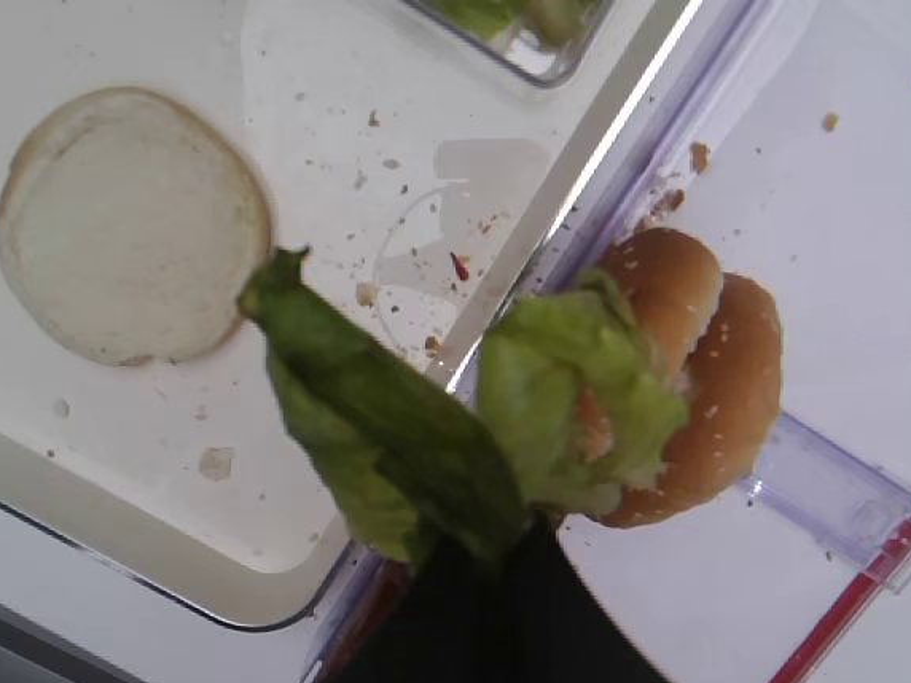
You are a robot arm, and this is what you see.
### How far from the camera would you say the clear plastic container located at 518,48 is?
10.3 inches

